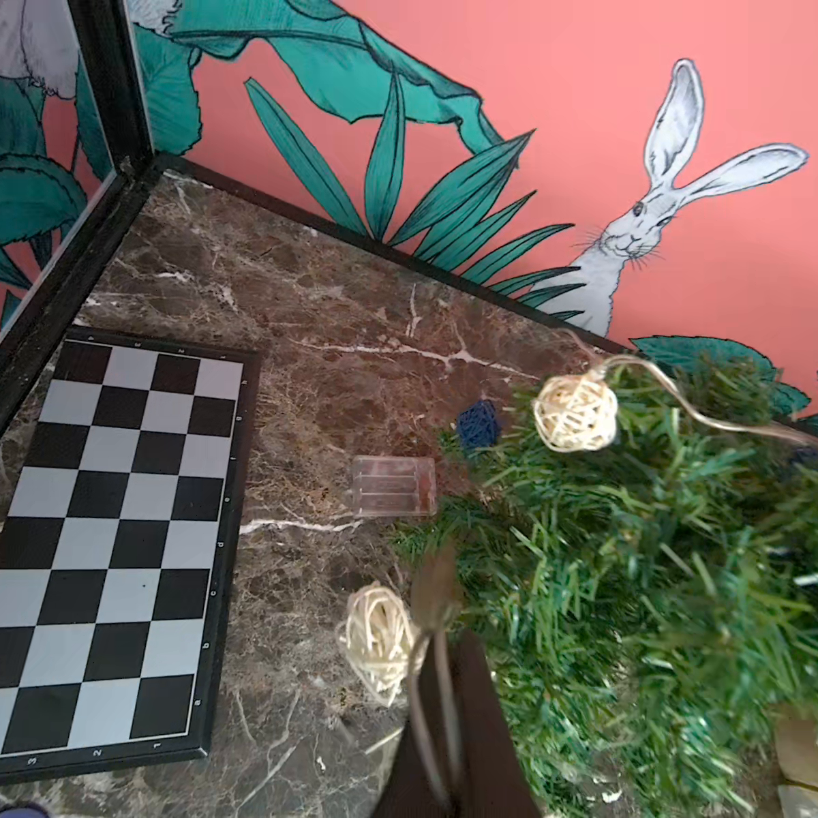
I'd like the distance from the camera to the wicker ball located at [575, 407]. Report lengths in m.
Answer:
Approximately 0.173 m.
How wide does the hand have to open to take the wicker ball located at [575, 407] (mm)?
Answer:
It's about 31 mm across.
